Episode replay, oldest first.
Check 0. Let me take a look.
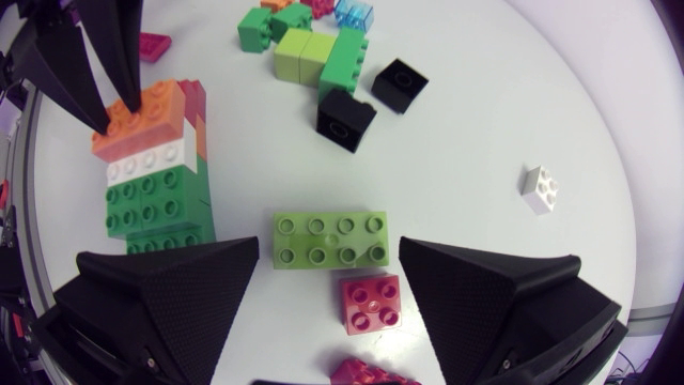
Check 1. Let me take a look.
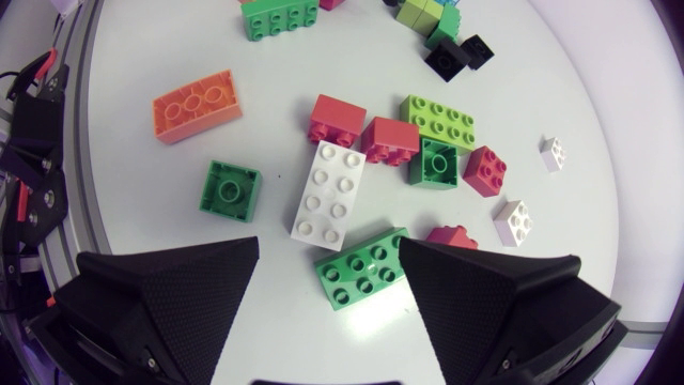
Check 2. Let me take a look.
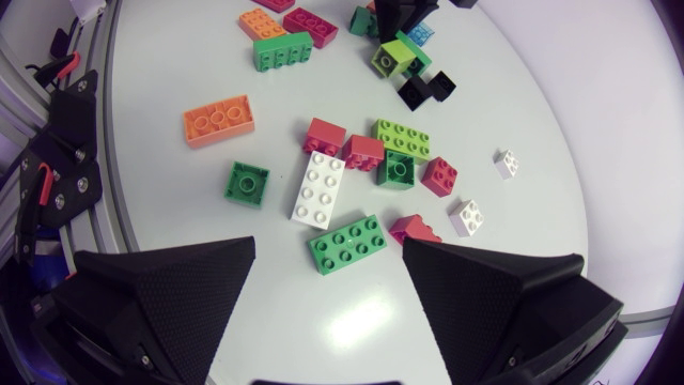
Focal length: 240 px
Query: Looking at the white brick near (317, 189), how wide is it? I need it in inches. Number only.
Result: 1.2
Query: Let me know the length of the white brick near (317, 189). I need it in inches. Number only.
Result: 2.4
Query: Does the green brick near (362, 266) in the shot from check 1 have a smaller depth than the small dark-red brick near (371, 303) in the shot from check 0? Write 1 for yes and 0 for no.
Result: 0
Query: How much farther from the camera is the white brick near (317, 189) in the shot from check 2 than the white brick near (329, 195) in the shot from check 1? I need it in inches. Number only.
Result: 2.3
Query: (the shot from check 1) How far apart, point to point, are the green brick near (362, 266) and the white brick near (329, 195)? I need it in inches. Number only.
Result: 1.9
